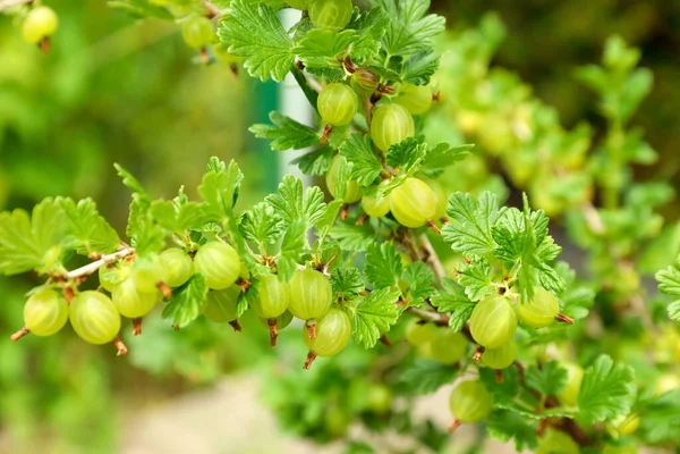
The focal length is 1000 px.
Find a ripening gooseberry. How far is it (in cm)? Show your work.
Location: (94, 317)
Opposite edges: (77, 295), (111, 339)
Apparent size = √((111 - 77)² + (339 - 295)²) = 56 px
True size ≈ 1.5 cm
Distance from the camera = focal length · true size / apparent size = 1000 · 1.5 / 56 = 26.8 cm
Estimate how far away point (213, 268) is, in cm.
25.4
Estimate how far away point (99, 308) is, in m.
0.262
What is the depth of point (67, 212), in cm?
25.4
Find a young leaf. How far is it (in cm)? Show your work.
Location: (286, 133)
Opposite edges: (251, 126), (319, 139)
Apparent size = √((319 - 251)² + (139 - 126)²) = 69 px
True size ≈ 2.1 cm
Distance from the camera = focal length · true size / apparent size = 1000 · 2.1 / 69 = 30.4 cm
